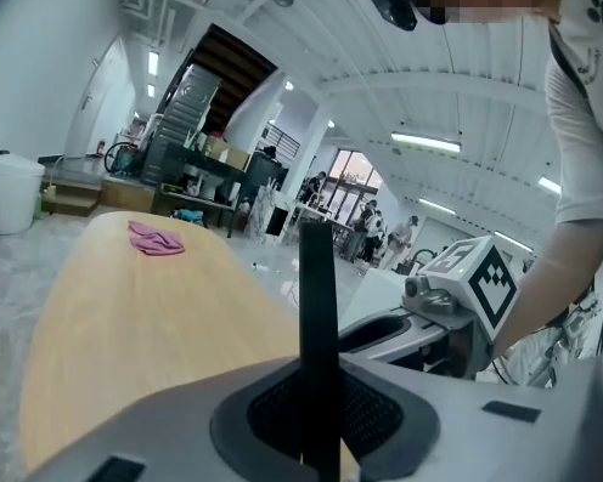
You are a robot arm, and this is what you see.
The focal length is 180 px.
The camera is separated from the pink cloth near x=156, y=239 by forty-seven centimetres.
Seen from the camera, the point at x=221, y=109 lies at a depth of three hundred eighteen centimetres.
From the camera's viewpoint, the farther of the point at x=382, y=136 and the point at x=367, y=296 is the point at x=382, y=136.
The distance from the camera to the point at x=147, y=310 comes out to twenty-six centimetres.
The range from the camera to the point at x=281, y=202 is two hundred sixty-three centimetres.
